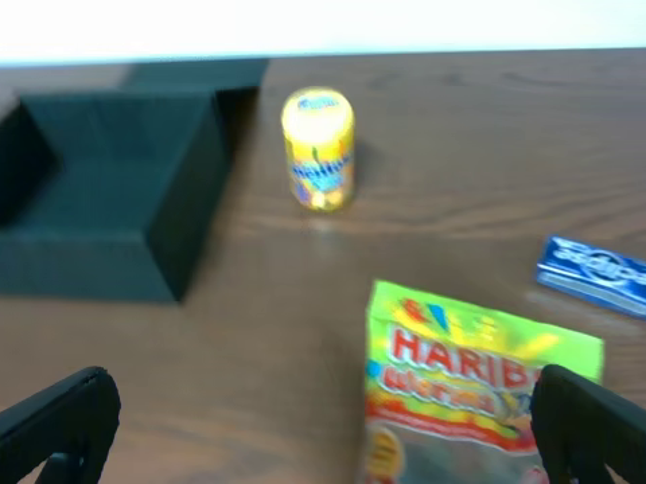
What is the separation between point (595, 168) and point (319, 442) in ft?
1.155

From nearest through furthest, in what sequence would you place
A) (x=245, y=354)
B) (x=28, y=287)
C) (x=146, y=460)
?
(x=146, y=460) < (x=245, y=354) < (x=28, y=287)

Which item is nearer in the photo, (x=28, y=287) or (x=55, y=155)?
(x=28, y=287)

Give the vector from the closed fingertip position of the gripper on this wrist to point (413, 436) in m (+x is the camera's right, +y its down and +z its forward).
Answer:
(0.049, 0.067, 0.134)

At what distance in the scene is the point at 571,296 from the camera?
0.317 metres

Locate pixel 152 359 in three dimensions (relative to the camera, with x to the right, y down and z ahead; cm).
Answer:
(-11.8, 8.2, 30.2)

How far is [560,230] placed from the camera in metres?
0.360

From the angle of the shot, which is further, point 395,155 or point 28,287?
point 395,155

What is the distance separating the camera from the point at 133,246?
27.9cm

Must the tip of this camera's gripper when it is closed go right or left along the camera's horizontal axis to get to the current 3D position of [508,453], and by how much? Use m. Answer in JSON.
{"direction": "right", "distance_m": 0.096}

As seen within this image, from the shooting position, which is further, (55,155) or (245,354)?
(55,155)

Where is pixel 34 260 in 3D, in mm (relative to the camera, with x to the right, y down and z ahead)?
(-197, 12, 294)

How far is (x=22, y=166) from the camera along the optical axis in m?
0.413

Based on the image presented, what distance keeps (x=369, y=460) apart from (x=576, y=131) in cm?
39.6

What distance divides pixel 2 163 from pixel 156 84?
244 mm

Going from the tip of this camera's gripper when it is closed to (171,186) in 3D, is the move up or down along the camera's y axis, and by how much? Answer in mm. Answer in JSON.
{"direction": "up", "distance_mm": 74}

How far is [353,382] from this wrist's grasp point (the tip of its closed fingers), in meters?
0.197

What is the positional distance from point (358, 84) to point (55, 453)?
527 mm

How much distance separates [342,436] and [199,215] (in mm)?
205

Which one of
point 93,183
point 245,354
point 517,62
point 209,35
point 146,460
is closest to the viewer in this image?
point 146,460

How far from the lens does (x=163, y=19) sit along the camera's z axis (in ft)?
1.965

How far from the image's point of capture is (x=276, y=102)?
0.524 m

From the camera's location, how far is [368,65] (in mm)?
573

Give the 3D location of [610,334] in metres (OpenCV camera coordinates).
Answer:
(0.194, 0.062, 0.295)

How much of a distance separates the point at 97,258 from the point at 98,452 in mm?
229

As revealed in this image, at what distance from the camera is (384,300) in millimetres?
281

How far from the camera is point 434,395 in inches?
9.63
